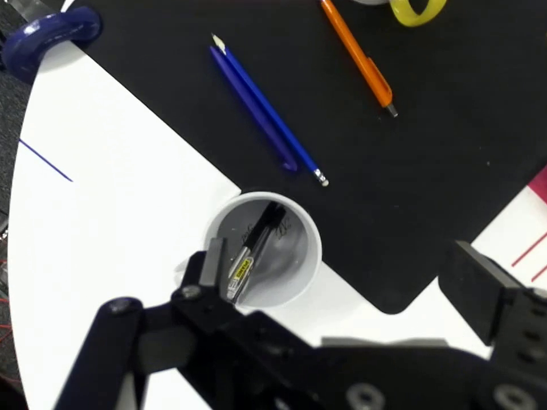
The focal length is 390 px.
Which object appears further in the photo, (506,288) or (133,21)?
(133,21)

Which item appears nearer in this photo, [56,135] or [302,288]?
[302,288]

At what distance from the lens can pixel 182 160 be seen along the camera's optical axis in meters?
0.371

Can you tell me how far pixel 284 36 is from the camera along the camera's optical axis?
363 millimetres

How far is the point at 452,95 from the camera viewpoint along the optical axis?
37.0cm

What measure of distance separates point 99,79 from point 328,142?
0.226m

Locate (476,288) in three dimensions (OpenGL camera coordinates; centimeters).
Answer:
(7.0, -2.9, -13.8)

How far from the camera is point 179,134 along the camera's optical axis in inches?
14.49

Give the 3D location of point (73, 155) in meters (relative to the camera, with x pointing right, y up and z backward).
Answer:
(-0.194, 0.048, -0.369)

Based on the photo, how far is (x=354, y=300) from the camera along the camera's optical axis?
1.272 feet

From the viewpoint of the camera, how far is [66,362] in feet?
1.277

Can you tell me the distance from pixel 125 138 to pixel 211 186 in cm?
9.4

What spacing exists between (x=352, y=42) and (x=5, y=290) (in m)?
1.221

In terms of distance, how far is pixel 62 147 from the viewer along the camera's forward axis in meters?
0.369

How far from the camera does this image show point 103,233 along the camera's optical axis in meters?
0.377

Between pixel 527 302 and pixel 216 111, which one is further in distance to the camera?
pixel 216 111

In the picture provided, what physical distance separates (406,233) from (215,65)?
24.2 centimetres

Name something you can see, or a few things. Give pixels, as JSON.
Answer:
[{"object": "gray cup", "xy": [298, 268]}, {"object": "yellow label", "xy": [241, 271]}]
